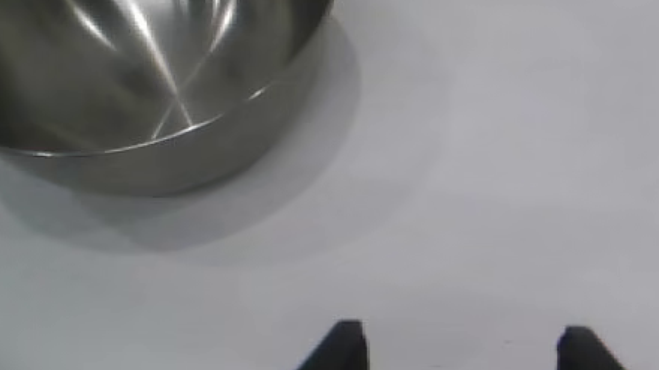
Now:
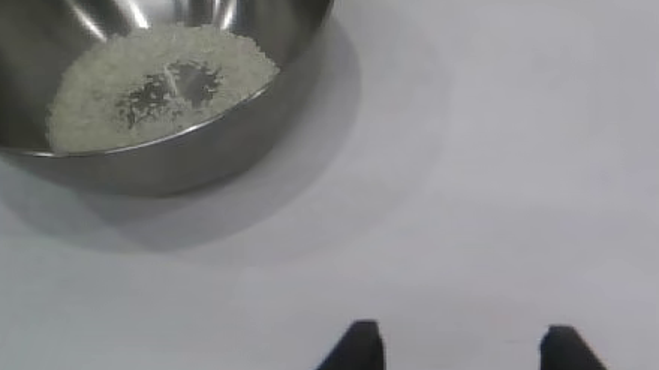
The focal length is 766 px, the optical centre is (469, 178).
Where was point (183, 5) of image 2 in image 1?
[182, 4]
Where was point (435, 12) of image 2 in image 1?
[434, 12]
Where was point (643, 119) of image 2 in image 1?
[643, 119]
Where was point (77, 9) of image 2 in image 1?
[76, 9]
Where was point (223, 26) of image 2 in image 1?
[223, 25]
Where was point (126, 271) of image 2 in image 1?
[124, 271]
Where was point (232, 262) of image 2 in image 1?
[231, 263]
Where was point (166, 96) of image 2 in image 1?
[165, 96]
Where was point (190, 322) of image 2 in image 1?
[189, 323]
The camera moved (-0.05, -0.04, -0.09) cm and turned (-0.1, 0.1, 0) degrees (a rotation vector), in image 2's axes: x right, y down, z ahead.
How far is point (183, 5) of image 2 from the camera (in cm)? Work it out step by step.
In image 1: (182, 4)
Lens distortion: small
Without the rotation = (182, 4) rotated by (0.1, -0.1, 0) degrees = (180, 2)
Disparity in x = 180 − 183 = -3 px, too small to triangulate
Depth ≈ 35.1 cm
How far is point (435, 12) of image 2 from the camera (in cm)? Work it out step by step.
In image 1: (434, 12)
Lens distortion: small
Without the rotation = (434, 12) rotated by (0.1, -0.1, 0) degrees = (433, 11)
Disparity in x = 433 − 435 = -2 px, too small to triangulate
Depth ≈ 37.3 cm
